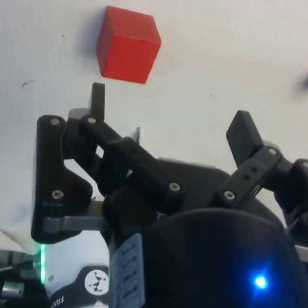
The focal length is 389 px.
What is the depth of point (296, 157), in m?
0.613
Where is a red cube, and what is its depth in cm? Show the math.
Location: (128, 45)
Opposite edges: (119, 79), (136, 12)
Apparent span = sqrt((136 - 119)^2 + (79 - 12)^2) = 69 px
Real span ≈ 6.8 cm
Depth = focal length * real span / apparent span = 389 * 6.8 / 69 = 38.3 cm
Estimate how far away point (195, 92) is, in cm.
48.5
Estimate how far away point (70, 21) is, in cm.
39.6
